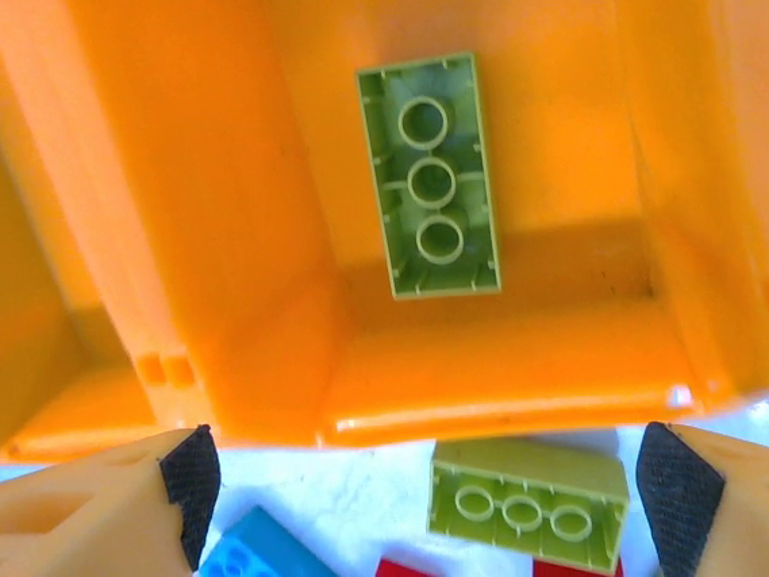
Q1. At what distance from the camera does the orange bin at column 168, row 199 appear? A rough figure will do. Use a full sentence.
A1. The camera sees the orange bin at column 168, row 199 at a depth of 11cm.

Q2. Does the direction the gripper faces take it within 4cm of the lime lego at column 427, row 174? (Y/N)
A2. Y.

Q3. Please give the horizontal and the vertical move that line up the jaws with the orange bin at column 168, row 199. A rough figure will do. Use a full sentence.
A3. To face the orange bin at column 168, row 199 head-on, the hand should translate 5cm left and 4cm up.

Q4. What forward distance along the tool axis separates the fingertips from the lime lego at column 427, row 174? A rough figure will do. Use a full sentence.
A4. The gripper's remaining advance to be level with the lime lego at column 427, row 174 is 8cm.

